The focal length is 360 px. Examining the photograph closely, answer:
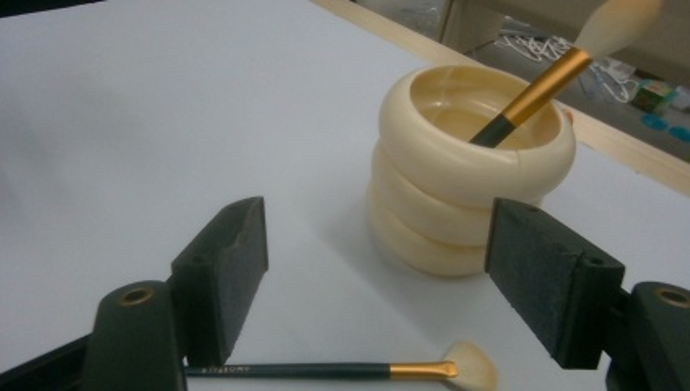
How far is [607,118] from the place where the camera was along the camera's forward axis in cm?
159.8

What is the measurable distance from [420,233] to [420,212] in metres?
0.018

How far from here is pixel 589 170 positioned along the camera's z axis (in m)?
0.311

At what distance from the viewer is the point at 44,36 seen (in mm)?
381

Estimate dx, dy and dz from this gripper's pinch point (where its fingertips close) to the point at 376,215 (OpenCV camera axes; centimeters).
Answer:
(1.2, 0.7, 11.8)

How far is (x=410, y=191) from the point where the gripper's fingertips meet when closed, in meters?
0.083

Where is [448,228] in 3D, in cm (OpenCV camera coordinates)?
(5.6, 1.8, 19.0)

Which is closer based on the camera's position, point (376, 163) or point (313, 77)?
point (376, 163)

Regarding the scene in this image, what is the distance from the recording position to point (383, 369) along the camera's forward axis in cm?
18.2

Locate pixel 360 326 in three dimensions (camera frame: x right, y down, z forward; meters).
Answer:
(0.009, 0.075, 0.202)

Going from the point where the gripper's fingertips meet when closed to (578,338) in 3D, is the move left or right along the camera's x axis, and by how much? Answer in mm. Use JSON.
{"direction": "right", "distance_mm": 38}

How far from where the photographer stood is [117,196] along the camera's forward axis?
0.817 ft

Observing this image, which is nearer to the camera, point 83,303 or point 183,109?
point 83,303

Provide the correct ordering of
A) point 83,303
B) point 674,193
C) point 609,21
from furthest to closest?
point 674,193 → point 83,303 → point 609,21

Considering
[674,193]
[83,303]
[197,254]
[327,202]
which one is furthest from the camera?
[674,193]

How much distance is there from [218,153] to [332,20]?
28.7 centimetres

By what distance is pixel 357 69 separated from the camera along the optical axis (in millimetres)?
391

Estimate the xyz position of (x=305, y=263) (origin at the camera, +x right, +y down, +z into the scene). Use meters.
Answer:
(-0.025, 0.043, 0.226)

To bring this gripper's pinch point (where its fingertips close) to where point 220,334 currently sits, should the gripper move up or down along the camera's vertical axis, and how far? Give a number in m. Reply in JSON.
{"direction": "down", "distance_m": 0.021}

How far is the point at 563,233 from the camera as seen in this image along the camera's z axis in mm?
78

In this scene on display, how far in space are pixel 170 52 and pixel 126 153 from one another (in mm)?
163

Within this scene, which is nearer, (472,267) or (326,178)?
(472,267)

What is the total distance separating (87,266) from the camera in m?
0.212

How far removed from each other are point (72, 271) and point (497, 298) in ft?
0.849

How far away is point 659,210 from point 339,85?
302mm

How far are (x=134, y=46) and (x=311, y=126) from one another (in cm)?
23.6

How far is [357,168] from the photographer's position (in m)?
0.287
